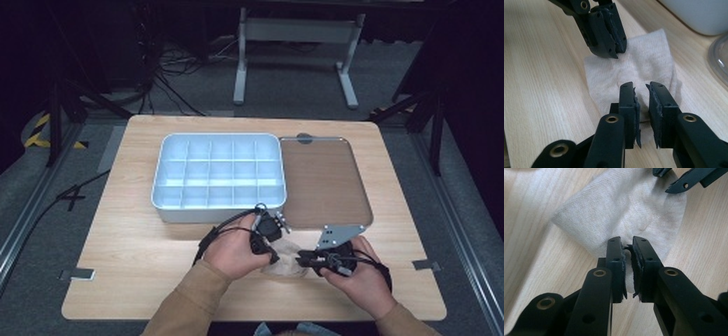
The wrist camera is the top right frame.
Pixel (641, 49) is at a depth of 13 centimeters.
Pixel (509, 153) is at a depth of 14 centimeters.
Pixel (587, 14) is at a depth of 11 centimeters.
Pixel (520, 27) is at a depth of 21 centimeters.
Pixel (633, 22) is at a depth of 20 centimeters.
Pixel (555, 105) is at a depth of 15 centimeters.
